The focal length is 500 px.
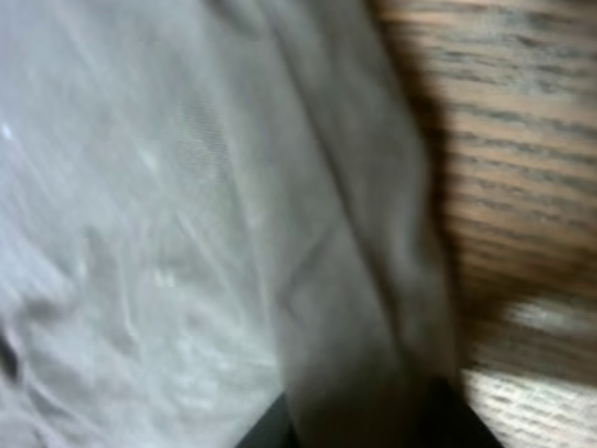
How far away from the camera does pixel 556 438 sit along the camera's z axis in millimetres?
94

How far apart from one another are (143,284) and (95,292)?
0.075ft

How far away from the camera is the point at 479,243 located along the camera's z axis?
3.48 inches

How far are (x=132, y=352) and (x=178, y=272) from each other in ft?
0.13

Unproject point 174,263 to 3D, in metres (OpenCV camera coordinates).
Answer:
(-0.031, 0.010, 0.133)

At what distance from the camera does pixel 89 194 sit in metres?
0.14

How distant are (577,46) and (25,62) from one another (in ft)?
0.42

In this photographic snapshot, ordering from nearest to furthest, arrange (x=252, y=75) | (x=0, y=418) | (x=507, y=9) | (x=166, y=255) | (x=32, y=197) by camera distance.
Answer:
(x=507, y=9)
(x=252, y=75)
(x=166, y=255)
(x=32, y=197)
(x=0, y=418)

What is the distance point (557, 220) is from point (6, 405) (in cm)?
21.4

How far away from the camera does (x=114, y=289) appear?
0.501 feet

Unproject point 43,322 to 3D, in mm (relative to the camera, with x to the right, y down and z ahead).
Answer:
(-83, 33, 179)

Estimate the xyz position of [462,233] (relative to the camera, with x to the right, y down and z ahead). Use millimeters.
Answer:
(31, 2, 90)

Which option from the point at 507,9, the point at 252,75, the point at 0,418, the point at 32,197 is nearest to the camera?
the point at 507,9

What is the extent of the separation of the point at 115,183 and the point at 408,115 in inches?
3.23

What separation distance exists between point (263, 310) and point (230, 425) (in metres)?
0.05

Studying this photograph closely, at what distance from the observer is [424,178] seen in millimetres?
88

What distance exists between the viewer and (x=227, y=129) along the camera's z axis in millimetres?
105

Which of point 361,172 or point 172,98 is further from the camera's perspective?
point 172,98

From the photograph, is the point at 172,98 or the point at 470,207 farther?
the point at 172,98

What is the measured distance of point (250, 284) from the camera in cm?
11.8

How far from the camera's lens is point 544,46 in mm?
72

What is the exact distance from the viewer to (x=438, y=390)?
8.1 centimetres

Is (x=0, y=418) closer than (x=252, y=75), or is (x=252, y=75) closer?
(x=252, y=75)
